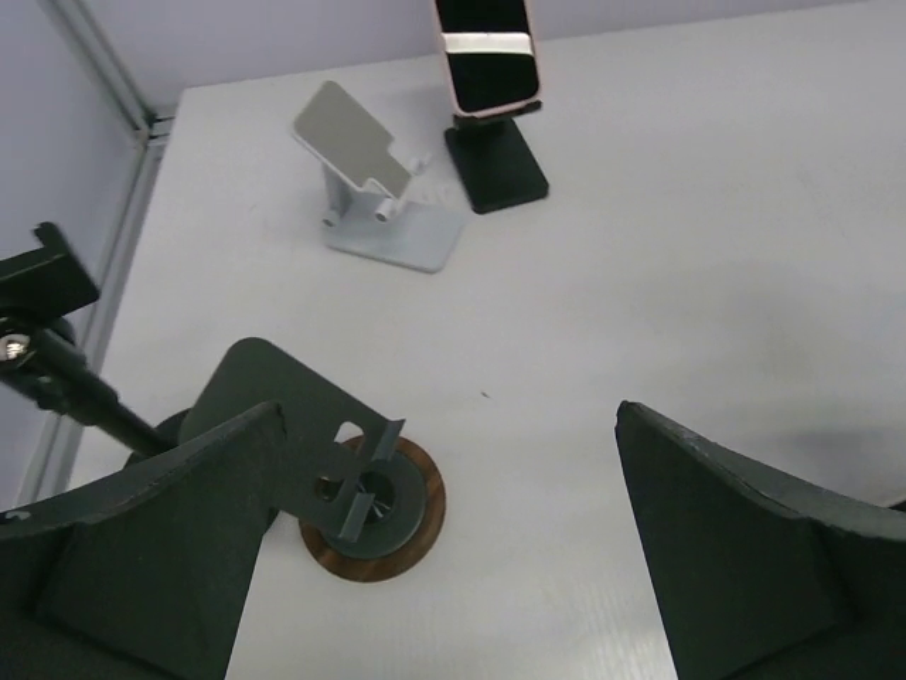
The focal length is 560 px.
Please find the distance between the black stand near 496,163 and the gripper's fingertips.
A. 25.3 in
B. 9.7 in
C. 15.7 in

C.

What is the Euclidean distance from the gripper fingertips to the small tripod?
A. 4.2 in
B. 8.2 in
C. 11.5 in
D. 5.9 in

B.

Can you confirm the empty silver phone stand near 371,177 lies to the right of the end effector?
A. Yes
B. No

B.

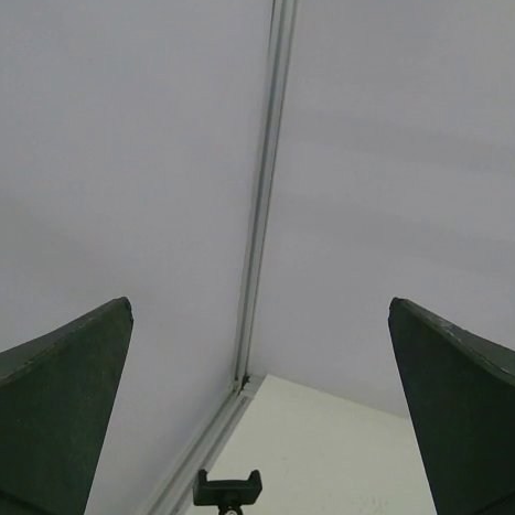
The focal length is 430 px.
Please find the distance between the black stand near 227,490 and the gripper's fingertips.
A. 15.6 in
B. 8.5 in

A.

